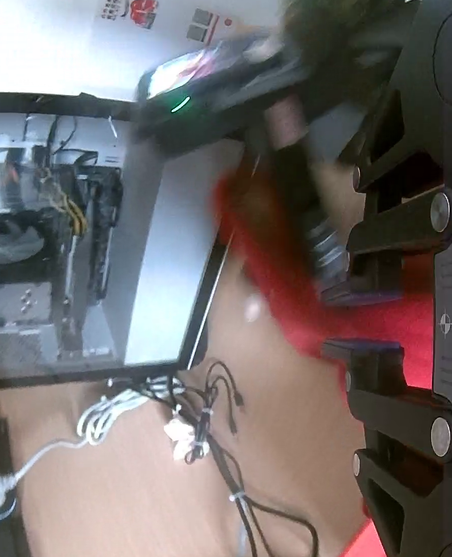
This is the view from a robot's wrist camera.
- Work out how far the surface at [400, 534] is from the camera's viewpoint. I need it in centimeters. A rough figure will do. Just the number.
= 7
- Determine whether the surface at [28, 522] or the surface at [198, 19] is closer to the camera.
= surface at [28, 522]
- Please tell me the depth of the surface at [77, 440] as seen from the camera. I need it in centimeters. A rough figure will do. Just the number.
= 46
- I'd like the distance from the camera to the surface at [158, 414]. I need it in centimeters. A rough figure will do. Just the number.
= 54
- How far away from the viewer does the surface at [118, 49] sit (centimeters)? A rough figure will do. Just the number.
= 44
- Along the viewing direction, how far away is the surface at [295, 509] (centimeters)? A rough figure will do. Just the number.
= 36
